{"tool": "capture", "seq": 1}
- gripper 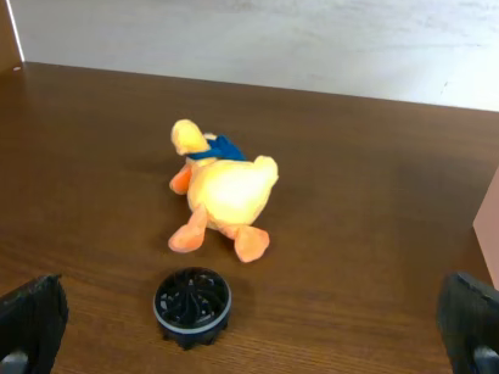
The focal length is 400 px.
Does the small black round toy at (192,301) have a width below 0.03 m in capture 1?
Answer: no
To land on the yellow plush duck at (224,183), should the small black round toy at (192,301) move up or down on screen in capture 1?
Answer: up
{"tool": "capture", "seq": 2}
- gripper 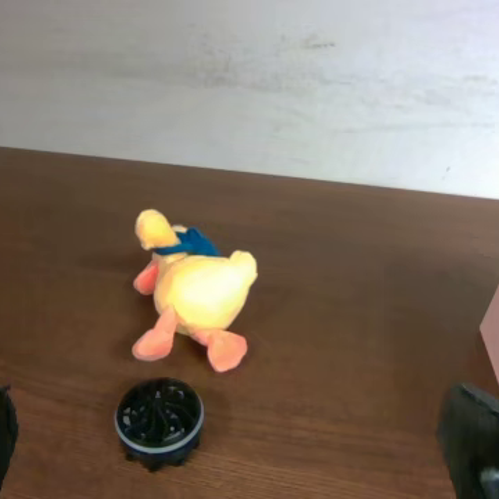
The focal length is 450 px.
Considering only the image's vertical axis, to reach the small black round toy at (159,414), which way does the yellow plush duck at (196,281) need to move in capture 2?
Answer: down
